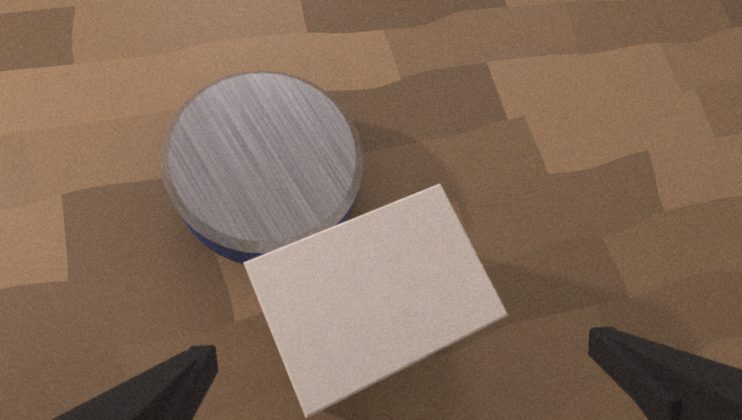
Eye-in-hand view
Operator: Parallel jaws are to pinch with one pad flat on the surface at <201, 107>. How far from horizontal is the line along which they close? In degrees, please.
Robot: About 90 degrees
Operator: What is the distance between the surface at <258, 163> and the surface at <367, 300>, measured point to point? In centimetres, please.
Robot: About 8.1cm
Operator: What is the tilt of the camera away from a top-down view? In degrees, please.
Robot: About 20 degrees
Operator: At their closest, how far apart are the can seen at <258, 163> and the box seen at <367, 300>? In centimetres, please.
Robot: About 0.6cm
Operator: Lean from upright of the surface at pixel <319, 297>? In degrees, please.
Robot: About 90 degrees
